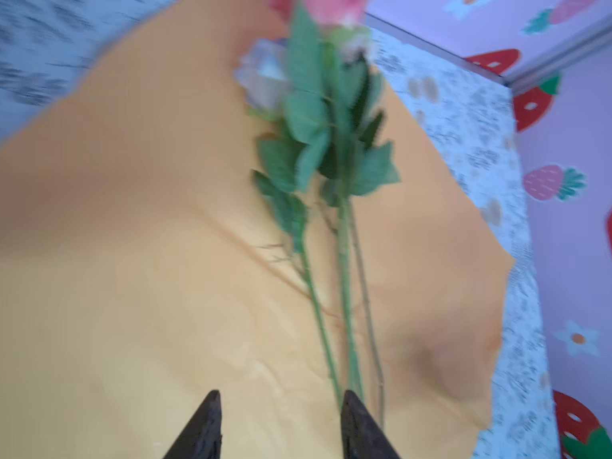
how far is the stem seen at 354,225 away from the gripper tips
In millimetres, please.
231mm.
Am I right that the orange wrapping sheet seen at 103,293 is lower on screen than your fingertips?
No.
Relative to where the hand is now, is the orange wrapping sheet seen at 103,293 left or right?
Left.
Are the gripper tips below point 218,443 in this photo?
No.
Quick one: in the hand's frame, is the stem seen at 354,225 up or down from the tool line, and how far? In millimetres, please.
22mm down.
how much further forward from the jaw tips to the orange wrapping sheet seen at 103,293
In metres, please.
0.093m.
